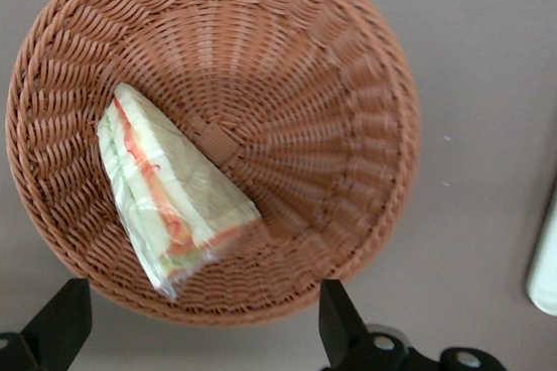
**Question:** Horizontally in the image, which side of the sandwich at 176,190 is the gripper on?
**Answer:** right

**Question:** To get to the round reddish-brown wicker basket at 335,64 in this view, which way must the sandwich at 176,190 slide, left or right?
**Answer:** right

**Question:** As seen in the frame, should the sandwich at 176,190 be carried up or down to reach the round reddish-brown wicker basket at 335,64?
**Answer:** up

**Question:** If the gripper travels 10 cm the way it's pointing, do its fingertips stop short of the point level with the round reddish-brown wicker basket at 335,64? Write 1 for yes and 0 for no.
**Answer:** 1

